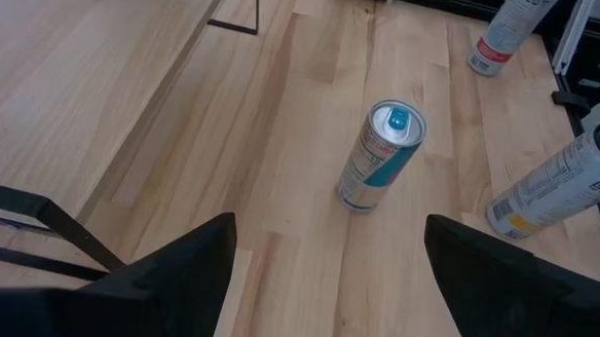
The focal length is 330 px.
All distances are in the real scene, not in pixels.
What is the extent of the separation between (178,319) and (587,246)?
509mm

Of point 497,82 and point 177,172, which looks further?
point 497,82

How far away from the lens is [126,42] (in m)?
0.28

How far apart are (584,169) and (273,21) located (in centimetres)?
46.9

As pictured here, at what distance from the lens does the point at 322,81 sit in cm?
49.3

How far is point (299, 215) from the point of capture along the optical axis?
1.230 feet

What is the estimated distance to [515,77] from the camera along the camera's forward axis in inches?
21.94

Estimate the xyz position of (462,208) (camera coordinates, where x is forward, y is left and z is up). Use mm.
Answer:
(406, -203, -49)

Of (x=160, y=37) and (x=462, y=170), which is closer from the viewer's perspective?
(x=160, y=37)

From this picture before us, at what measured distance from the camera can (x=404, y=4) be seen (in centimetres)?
63.0

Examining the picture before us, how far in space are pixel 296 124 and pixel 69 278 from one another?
296mm

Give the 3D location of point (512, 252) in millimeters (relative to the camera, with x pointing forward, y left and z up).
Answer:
(76, -50, -20)

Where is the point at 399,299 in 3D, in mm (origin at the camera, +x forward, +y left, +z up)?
(338, -103, -136)

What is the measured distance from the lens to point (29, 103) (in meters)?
0.23

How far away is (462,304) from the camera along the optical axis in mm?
85

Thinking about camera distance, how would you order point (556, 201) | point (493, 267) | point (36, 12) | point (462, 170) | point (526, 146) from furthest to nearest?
point (526, 146) → point (462, 170) → point (556, 201) → point (36, 12) → point (493, 267)

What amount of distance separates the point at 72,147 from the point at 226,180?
0.593 feet

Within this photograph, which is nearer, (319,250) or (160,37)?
(160,37)

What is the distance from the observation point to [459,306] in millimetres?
87

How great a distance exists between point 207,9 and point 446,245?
308 millimetres

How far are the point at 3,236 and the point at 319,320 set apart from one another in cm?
31.6

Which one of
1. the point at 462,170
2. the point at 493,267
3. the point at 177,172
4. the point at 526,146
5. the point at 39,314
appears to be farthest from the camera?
the point at 526,146

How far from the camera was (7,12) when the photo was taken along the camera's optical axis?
0.28m
